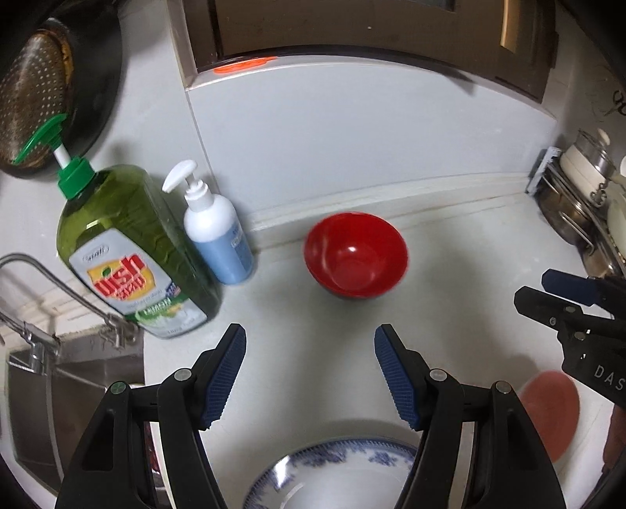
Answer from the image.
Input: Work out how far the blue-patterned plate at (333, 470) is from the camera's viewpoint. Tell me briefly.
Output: 0.174 m, roughly.
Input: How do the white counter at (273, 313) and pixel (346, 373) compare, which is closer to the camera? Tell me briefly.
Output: Pixel (346, 373) is closer to the camera.
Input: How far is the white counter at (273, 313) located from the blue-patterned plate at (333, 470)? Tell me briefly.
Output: Somewhere around 0.199 m.
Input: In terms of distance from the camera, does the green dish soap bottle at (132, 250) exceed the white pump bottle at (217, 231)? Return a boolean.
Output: False
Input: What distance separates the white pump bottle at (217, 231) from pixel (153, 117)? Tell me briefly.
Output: Just about 0.138 m.
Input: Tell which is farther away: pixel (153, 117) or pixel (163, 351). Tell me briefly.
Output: Pixel (163, 351), I'd say.
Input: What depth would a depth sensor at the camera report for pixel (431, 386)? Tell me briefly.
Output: The camera is 0.068 m from pixel (431, 386).
